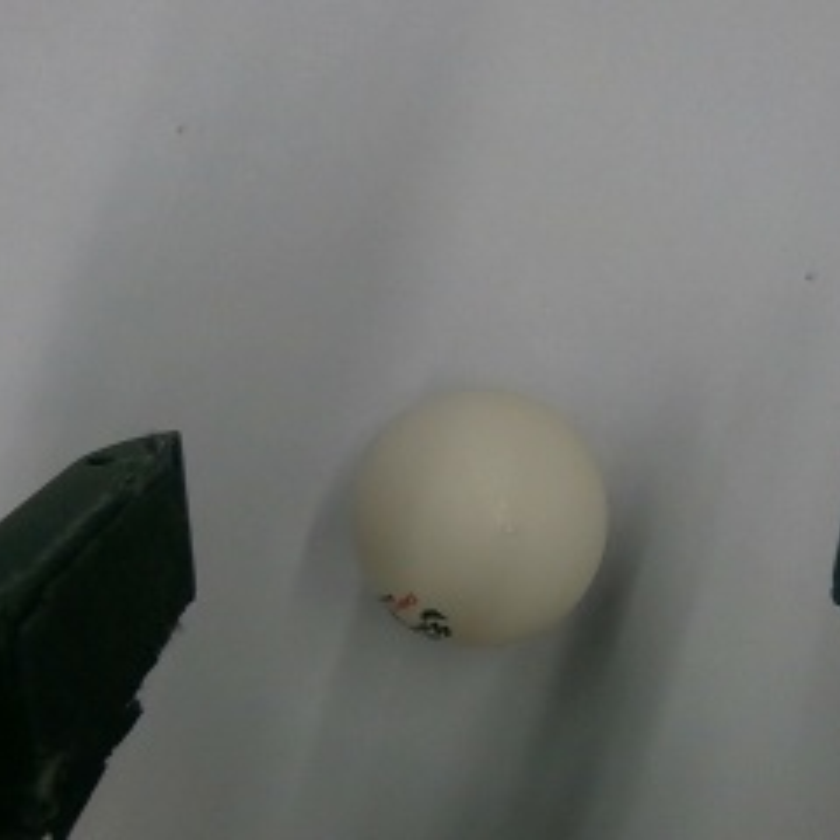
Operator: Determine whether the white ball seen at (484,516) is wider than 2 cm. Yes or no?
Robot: yes
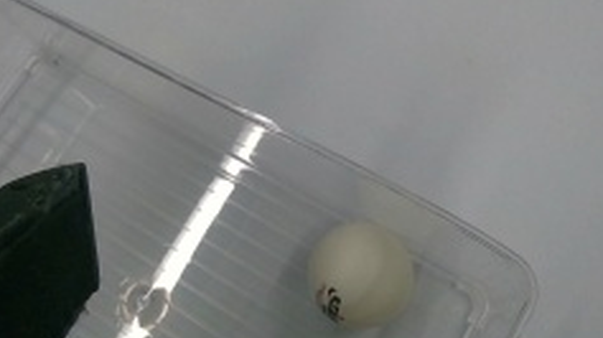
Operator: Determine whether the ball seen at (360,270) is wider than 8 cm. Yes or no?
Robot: no
